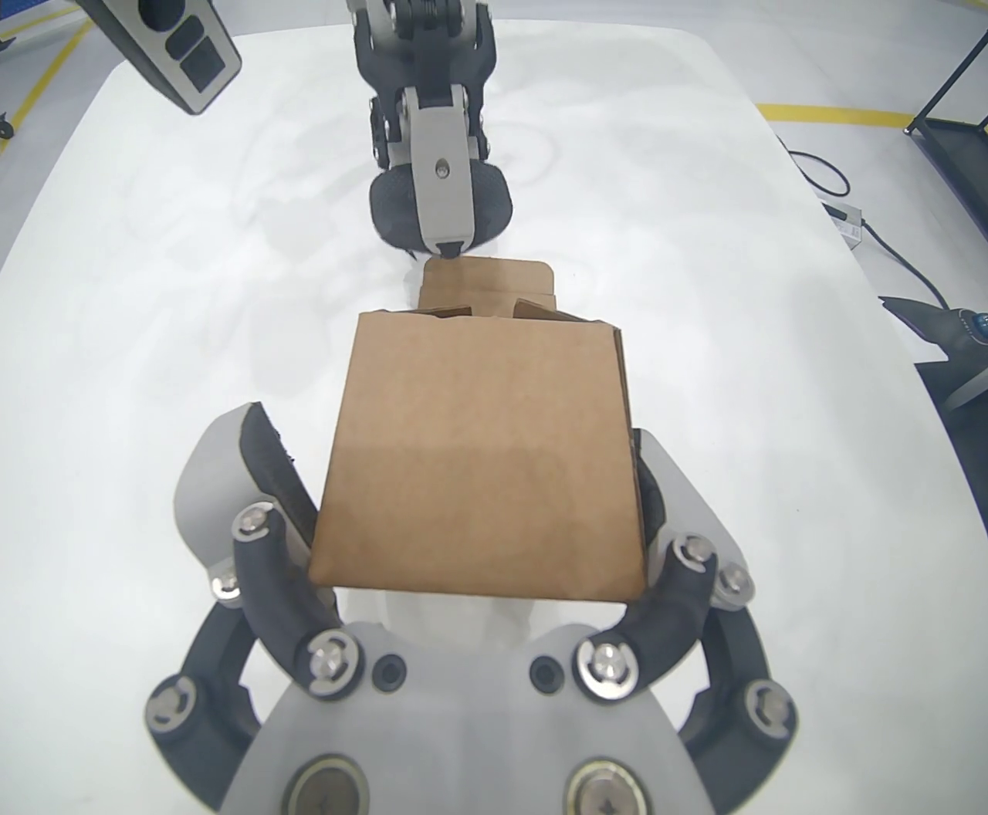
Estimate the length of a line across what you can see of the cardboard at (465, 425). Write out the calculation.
Real span ≈ 8.0 cm
Endpoints: (338, 418), (631, 436)
Span in pixels = √((631 - 338)² + (436 - 418)²) = 294 px
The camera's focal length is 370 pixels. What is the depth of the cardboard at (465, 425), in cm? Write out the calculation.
Depth = focal length × real span / span in pixels = 370 × 8.0 / 294 = 10.1 cm
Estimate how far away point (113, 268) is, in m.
0.222
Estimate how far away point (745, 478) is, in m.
0.181
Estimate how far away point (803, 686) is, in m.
0.147
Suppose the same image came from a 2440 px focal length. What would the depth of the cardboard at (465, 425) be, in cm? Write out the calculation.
Depth = focal length × real span / span in pixels = 2440 × 8.0 / 294 = 66.4 cm
